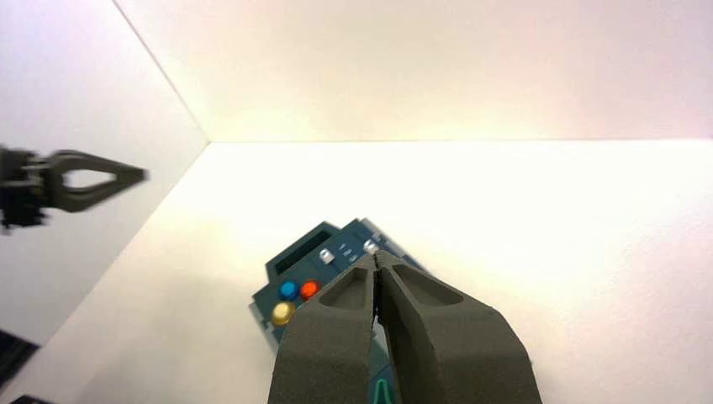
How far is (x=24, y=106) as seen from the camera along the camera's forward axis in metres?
0.652

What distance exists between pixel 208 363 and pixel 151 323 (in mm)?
168

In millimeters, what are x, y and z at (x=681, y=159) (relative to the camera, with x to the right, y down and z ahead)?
(537, -66, 583)

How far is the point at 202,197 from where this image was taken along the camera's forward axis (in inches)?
34.34

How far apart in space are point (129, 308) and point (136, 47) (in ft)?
1.945

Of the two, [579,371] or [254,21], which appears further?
[254,21]

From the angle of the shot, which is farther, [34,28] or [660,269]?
[34,28]

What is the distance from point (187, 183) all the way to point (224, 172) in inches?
4.35

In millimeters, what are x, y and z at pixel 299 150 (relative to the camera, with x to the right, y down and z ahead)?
(-138, -124, 896)

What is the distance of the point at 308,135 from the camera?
0.894 m

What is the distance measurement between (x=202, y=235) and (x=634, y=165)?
83.6cm

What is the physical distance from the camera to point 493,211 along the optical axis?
615 millimetres

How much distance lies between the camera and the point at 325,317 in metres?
0.082

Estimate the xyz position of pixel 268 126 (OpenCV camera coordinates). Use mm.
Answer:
(-220, -187, 914)

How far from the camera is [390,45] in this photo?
2.141 ft

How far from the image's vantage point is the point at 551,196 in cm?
60.3

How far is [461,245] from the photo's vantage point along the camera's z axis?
58.7cm

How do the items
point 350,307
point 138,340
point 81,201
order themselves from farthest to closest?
point 138,340, point 81,201, point 350,307

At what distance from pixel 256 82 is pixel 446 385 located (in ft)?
2.764

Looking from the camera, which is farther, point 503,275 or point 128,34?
point 128,34

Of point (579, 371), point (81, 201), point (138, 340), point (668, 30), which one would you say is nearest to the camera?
point (81, 201)

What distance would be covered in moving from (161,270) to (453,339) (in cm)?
79.8

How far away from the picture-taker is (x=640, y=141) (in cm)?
63.0
